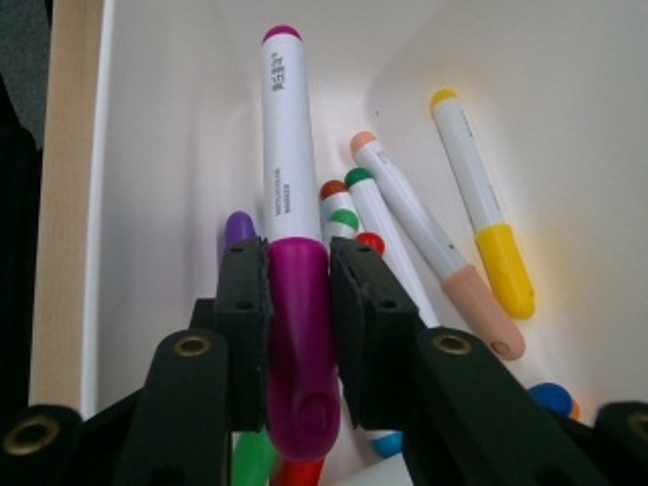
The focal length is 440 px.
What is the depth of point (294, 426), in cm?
8.4
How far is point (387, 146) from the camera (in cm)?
25.1
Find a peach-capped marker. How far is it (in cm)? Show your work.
Position in the image: (462, 284)
Edge pixels: (355, 136), (515, 357)
Size in the image = √((515 - 355)² + (357 - 136)²) = 273 px
True size ≈ 13.2 cm
Distance from the camera = focal length · true size / size in the image = 440 · 13.2 / 273 = 21.3 cm
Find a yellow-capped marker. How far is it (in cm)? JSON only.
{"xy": [495, 237], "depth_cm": 21.7}
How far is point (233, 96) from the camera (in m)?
0.243
